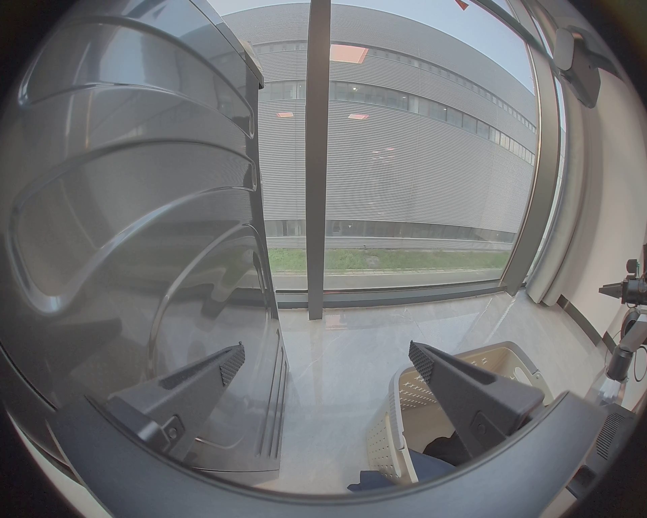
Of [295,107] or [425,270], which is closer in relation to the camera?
[295,107]

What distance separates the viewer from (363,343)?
70.5 cm

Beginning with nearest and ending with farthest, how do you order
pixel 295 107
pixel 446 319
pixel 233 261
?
1. pixel 233 261
2. pixel 295 107
3. pixel 446 319

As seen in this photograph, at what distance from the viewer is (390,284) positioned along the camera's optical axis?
3.145ft

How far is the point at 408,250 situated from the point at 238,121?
89.6cm

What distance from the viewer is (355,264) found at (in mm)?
885

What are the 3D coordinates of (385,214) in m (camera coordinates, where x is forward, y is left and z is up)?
(0.766, -0.287, 0.203)

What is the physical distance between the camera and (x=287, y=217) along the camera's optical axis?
0.73 meters

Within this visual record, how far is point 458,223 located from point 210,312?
109.3cm

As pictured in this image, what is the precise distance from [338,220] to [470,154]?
75.7 centimetres

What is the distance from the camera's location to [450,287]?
972 millimetres

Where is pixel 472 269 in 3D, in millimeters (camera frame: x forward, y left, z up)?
(962, -1013, -75)

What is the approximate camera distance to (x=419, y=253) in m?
0.88

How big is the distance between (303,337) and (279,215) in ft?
1.78

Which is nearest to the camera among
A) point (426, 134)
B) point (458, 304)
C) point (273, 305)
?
point (273, 305)

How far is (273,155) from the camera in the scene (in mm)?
611

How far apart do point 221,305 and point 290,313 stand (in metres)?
0.72

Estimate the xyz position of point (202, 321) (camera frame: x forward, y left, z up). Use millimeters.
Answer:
(133, 108, -56)

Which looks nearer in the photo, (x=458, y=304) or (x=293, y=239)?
(x=293, y=239)

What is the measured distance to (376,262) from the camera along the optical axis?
0.89m

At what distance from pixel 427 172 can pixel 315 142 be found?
1.758ft

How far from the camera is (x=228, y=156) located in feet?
0.56

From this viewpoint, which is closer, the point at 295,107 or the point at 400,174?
the point at 295,107
